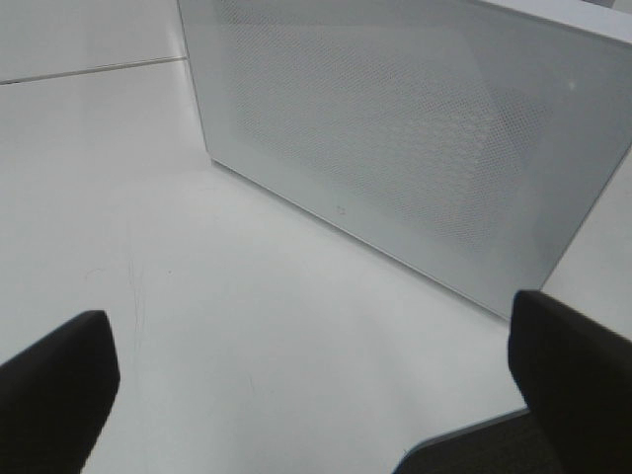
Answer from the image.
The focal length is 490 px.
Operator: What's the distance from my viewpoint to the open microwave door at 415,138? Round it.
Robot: About 33 centimetres.
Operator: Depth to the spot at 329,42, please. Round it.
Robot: About 33 centimetres.
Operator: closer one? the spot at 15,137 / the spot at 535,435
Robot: The spot at 535,435.
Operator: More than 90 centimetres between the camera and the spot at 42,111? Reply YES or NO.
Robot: NO.
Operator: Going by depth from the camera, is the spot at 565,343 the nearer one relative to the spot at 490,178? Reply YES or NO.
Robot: YES.
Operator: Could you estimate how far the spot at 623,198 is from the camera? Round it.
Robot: About 50 centimetres.
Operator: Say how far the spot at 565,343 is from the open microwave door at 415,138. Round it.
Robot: About 25 centimetres.
